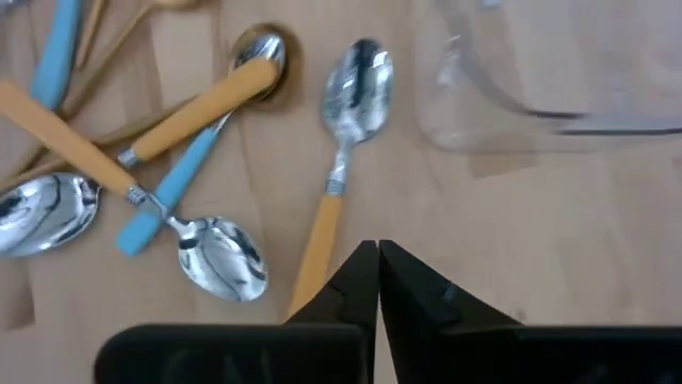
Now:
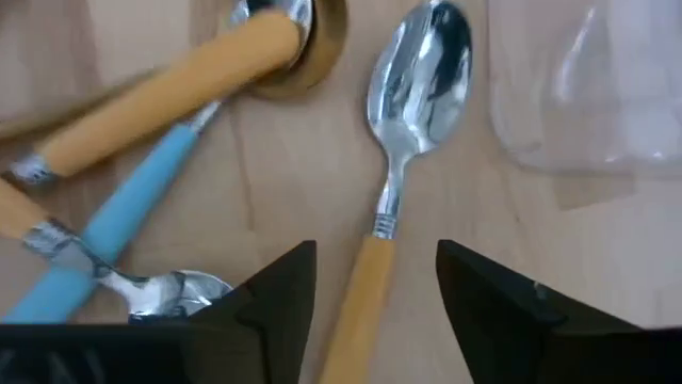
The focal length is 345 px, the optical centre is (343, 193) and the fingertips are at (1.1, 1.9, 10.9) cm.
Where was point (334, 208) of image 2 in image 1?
[303, 177]
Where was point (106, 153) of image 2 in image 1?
[167, 146]
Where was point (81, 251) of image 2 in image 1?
[153, 203]
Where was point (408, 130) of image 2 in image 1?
[351, 125]
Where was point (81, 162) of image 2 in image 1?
[153, 152]
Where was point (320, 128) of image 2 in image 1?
[294, 127]
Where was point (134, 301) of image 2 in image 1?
[182, 233]
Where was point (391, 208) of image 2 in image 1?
[340, 176]
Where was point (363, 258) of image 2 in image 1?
[322, 209]
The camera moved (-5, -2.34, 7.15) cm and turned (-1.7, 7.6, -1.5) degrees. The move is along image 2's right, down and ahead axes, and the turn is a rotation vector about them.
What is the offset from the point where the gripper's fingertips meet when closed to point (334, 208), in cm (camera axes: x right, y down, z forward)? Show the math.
In image 1: (303, 177)
Lens distortion: small
Without the rotation = (303, 177) rotated by (1.7, -7.6, 1.5) degrees = (256, 165)
Disparity in x = 256 - 334 = -78 px
Pixels from centre = 256 - 343 = -87 px
Depth = (focal length * move right - pixels from centre * move ahead) / disparity = (345 * (-5) - (-87) * 7.15) / (-78) = (-1725 - (-622.05)) / (-78) = -1102.95 / (-78) = 14.1 cm
Right of the camera = (x - centre x) * depth / focal length = (334 - 343) * 14.1 / 345 = -0.4 cm
Down from the camera = (y - centre y) * depth / focal length = (208 - 193) * 14.1 / 345 = 0.6 cm
From the fingertips = (right, down, depth) - fingertips = (-0.4, 0.6, 14.1) - (1.1, 1.9, 10.9) = (-1.5, -1.3, 3.2) cm
Is that point where the fingertips would close? no
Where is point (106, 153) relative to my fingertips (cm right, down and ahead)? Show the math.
In image 1: (167, 146)
Lens distortion: small
Without the rotation = (167, 146) rotated by (1.7, -7.6, 1.5) degrees = (105, 126)
Disparity in y = 126 - 153 = -27 px
Pixels from centre = 126 - 193 = -67 px
Depth = (focal length * move down - pixels from centre * move ahead) / disparity = (345 * (-2.34) - (-67) * 7.15) / (-27) = (-807.3 - (-479.05)) / (-27) = -328.25 / (-27) = 12.2 cm
Right of the camera = (x - centre x) * depth / focal length = (106 - 343) * 12.2 / 345 = -8.4 cm
Down from the camera = (y - centre y) * depth / focal length = (153 - 193) * 12.2 / 345 = -1.4 cm
From the fingertips = (right, down, depth) - fingertips = (-8.4, -1.4, 12.2) - (1.1, 1.9, 10.9) = (-9.5, -3.3, 1.3) cm
Is that point where the fingertips would close? no
